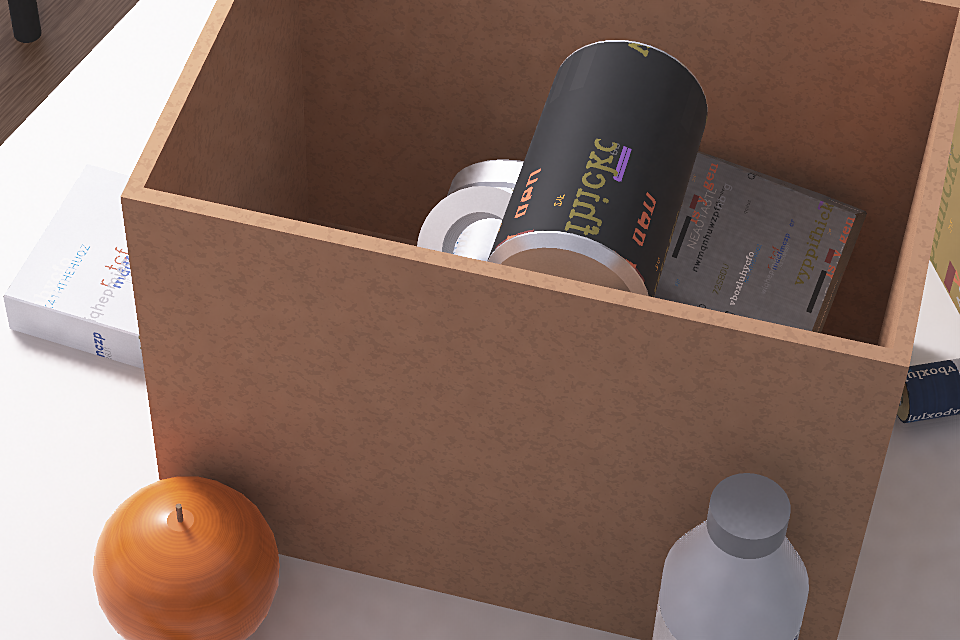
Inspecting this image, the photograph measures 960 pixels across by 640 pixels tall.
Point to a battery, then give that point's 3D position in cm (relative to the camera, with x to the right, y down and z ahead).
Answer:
[931, 391], at (20.9, 3.3, 109.4)

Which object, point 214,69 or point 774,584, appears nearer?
point 774,584

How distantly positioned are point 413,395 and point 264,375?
0.207 ft

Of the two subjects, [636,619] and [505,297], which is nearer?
[505,297]

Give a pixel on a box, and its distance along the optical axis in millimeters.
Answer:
(758, 246), 1061 millimeters

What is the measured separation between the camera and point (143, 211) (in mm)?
897

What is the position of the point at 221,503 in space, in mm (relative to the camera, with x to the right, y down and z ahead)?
(-108, 77, 990)

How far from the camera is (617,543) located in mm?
982

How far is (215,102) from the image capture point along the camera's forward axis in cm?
97.0

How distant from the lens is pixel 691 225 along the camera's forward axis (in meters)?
1.071

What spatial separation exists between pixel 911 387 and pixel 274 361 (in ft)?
1.040

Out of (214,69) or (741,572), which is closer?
(741,572)

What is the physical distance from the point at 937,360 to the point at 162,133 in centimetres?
41.7

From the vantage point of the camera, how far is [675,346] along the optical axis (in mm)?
876

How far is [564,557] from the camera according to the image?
3.281 ft

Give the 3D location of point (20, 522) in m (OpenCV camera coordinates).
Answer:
(-0.206, 0.091, 1.064)

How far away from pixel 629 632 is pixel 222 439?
0.196 m

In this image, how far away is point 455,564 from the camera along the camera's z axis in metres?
1.026

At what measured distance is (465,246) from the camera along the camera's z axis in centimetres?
101.6
